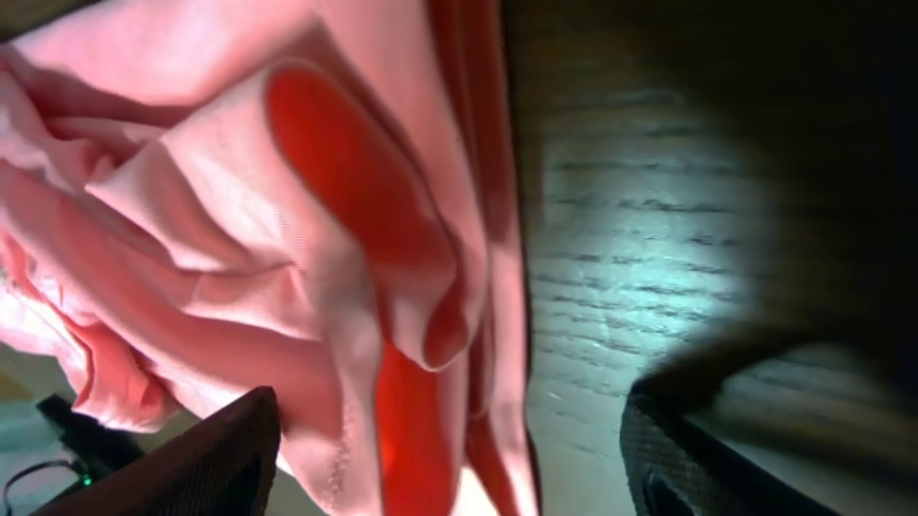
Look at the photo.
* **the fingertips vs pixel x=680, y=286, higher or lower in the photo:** lower
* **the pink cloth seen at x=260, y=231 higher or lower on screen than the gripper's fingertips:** higher
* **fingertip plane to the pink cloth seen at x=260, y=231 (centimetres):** 1.5
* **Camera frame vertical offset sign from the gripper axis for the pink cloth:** up
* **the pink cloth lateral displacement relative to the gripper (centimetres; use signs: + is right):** -3.9
